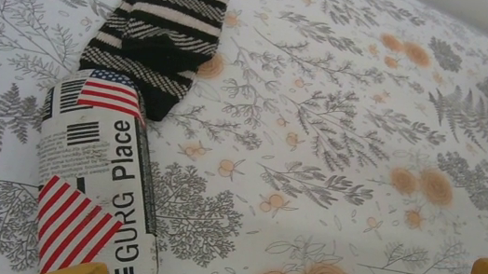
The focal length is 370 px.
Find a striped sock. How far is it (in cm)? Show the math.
Location: (160, 34)
Opposite edges: (115, 9), (200, 64)
Apparent size = sqrt((200 - 115)^2 + (64 - 9)^2) = 101 px
Physical size: about 8.6 cm
Depth = focal length * physical size / apparent size = 370 * 8.6 / 101 = 31.5 cm
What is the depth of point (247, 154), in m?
0.30
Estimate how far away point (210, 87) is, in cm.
32.0
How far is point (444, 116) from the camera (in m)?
0.44
